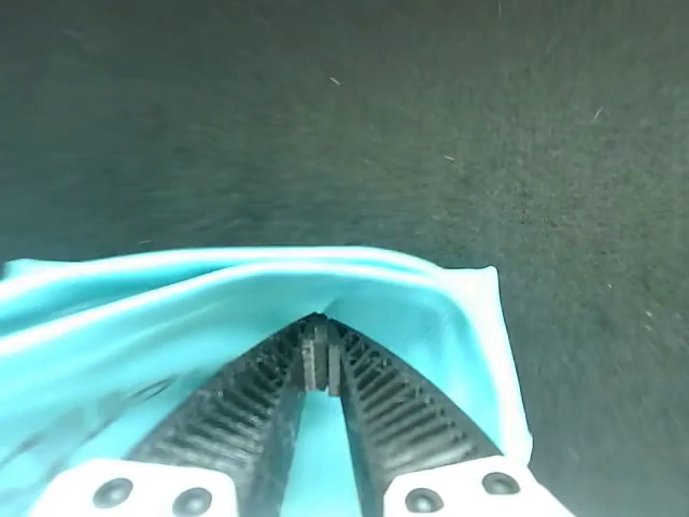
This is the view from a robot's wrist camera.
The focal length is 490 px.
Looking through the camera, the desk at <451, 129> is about 16.3 centimetres away.
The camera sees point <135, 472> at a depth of 7.5 centimetres.
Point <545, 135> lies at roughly 15.4 centimetres from the camera.
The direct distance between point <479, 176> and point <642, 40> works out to 6.2 centimetres.
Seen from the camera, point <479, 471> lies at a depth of 7.8 centimetres.
